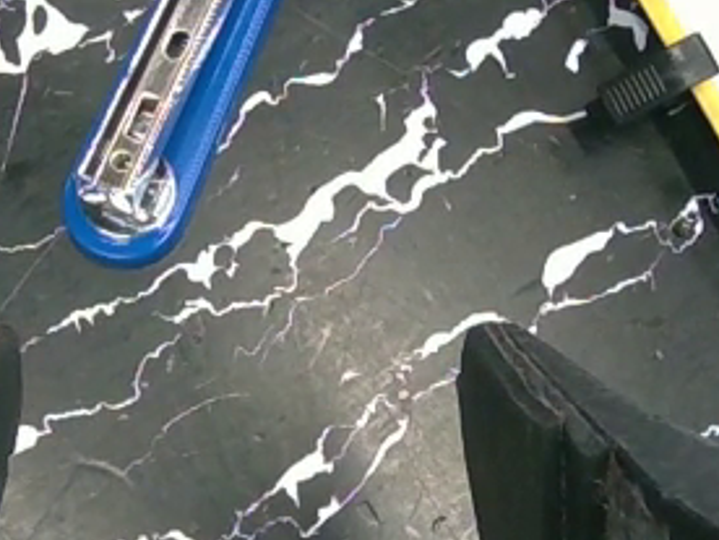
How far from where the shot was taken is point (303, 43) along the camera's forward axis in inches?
12.38

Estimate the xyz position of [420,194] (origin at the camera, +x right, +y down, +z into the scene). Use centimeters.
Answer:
(1.8, -2.3, 30.9)

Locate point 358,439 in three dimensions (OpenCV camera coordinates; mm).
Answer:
(-1, 48, 295)

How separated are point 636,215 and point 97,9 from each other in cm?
17.7

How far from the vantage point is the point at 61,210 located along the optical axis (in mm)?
299

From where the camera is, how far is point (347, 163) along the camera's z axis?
1.013 feet

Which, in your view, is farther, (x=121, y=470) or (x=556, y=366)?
(x=121, y=470)

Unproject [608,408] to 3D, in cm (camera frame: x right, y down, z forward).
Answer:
(2.5, 1.4, 10.8)

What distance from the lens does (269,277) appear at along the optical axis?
0.987 ft

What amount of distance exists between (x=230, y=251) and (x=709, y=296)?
14.2 centimetres

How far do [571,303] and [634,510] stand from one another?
0.228 metres

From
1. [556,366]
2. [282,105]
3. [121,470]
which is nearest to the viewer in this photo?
[556,366]

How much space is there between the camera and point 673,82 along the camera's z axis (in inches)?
11.06

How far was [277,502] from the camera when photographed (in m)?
0.290

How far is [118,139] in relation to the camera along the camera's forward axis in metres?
0.276

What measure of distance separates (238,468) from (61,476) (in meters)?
0.050

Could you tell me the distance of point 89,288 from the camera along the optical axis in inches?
11.66

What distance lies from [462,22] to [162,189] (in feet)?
0.351

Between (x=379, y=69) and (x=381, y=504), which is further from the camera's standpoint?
(x=379, y=69)

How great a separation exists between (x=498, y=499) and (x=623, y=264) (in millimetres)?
196

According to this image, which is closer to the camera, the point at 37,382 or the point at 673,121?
the point at 37,382

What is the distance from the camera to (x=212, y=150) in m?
0.303

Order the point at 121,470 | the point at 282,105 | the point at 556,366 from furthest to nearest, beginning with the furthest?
1. the point at 282,105
2. the point at 121,470
3. the point at 556,366
